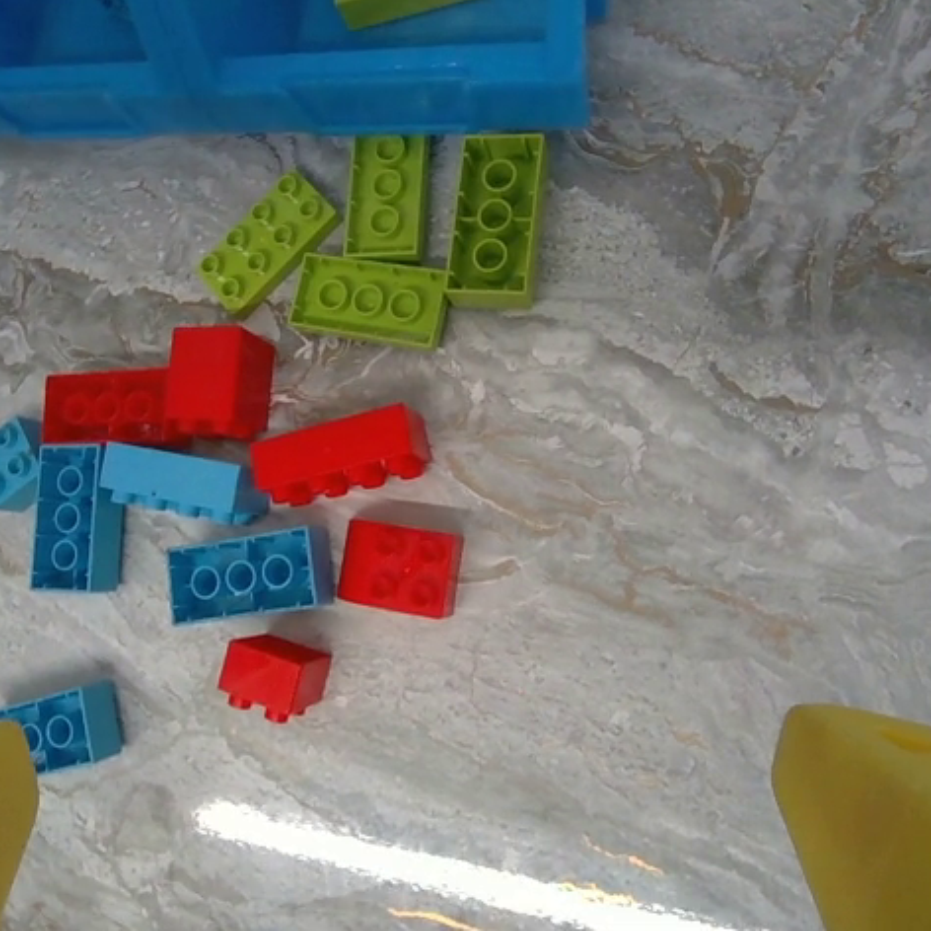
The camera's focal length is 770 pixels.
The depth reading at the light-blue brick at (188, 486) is thirty-one centimetres.
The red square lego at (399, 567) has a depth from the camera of twenty-nine centimetres.
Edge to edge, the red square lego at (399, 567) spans three centimetres.
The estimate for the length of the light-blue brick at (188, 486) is seven centimetres.
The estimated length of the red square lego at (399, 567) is four centimetres.
